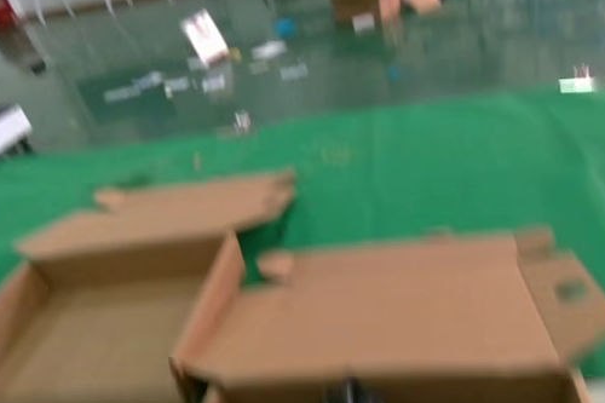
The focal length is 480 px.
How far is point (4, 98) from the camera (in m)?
4.138
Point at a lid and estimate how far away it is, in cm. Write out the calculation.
Pixel: (156, 216)
Edge pixels: (39, 231), (293, 196)
Size in the image = √((293 - 39)² + (231 - 196)²) = 256 px
Physical size ≈ 33.2 cm
Depth = focal length × physical size / size in the image = 480 × 33.2 / 256 = 62.3 cm
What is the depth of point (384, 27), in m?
4.157
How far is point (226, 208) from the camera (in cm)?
60.8
